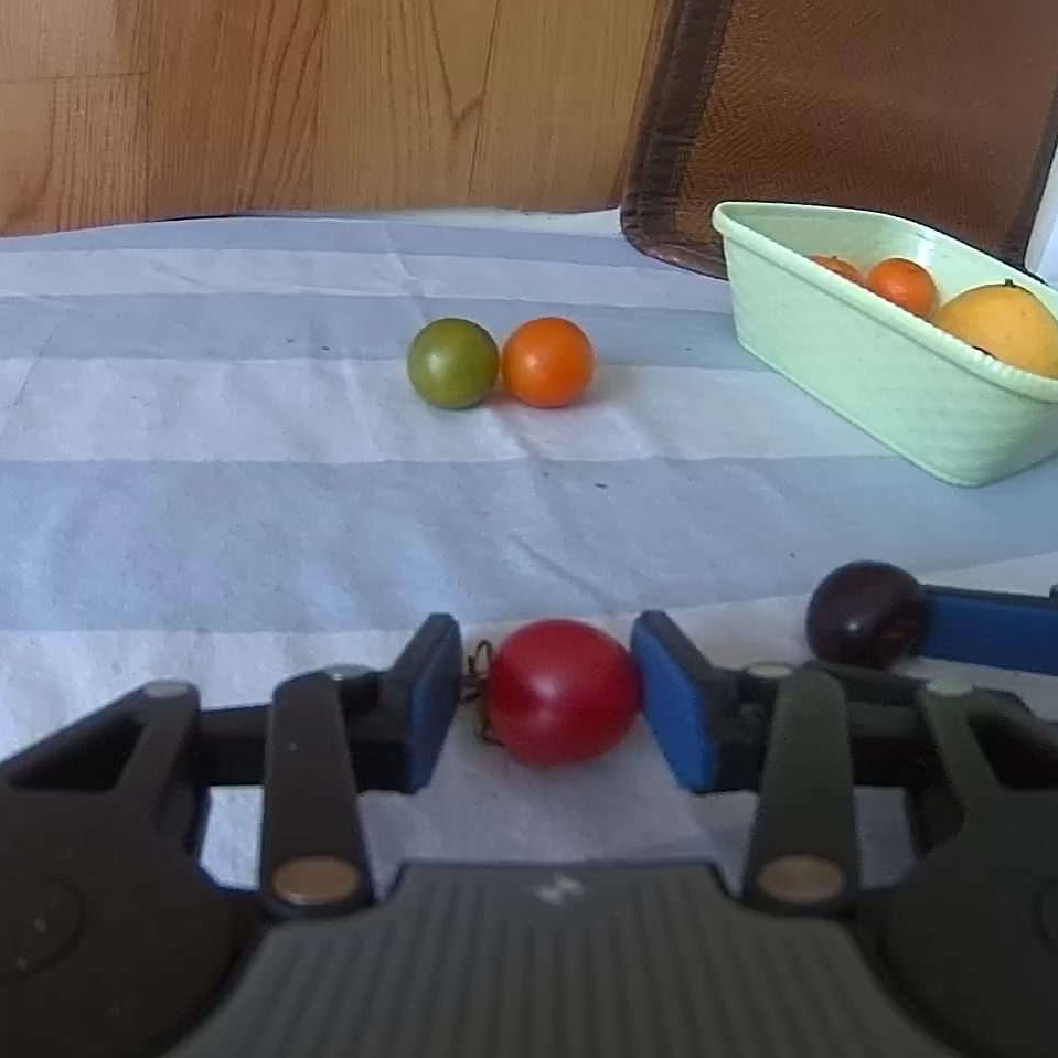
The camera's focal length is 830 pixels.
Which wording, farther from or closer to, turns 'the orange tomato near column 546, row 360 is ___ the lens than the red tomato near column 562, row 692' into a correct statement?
farther from

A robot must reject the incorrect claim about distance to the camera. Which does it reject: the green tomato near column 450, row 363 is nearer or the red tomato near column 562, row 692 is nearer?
the green tomato is nearer

